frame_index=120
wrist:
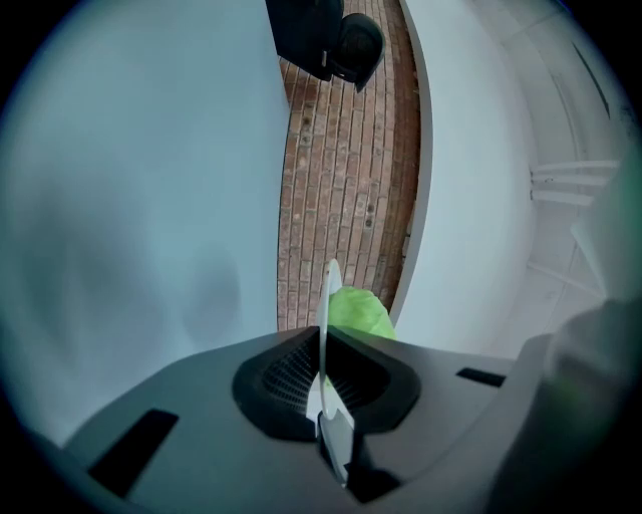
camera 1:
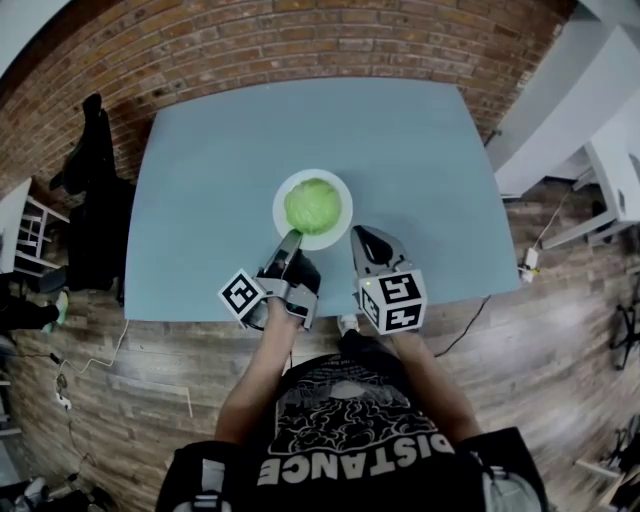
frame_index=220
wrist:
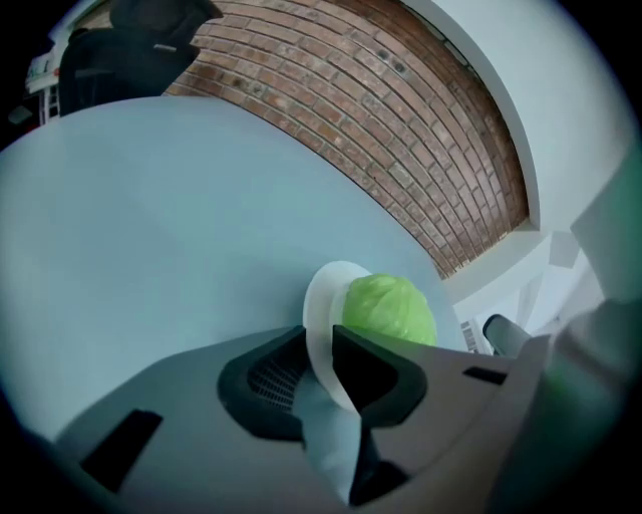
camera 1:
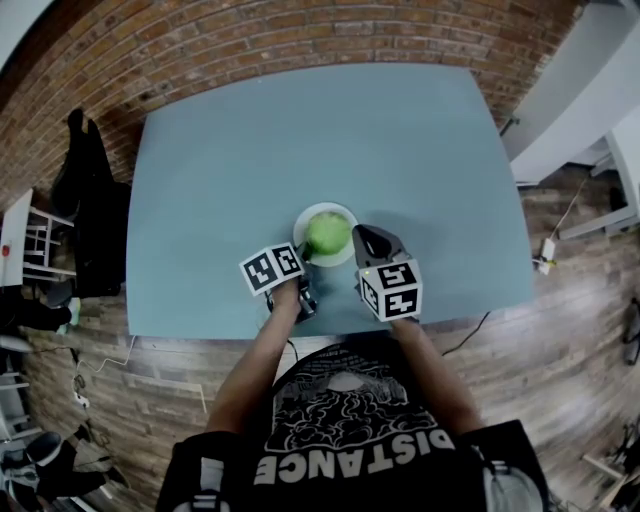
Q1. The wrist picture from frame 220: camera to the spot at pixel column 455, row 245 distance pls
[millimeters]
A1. 671mm.

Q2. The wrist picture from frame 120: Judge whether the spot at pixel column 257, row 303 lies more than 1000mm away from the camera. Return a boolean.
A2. False

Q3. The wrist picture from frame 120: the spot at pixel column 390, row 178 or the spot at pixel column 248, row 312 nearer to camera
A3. The spot at pixel column 248, row 312.

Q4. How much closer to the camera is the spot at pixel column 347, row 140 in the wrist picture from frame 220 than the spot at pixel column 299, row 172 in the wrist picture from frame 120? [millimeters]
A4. 174mm.

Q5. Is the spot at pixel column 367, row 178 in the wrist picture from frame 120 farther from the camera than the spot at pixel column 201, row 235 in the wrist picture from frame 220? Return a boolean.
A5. True

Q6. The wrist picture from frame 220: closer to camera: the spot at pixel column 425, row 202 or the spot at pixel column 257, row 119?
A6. The spot at pixel column 257, row 119.

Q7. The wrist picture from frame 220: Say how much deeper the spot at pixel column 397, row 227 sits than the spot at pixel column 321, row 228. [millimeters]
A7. 349mm.

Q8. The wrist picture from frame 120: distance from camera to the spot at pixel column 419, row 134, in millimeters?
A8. 595mm.

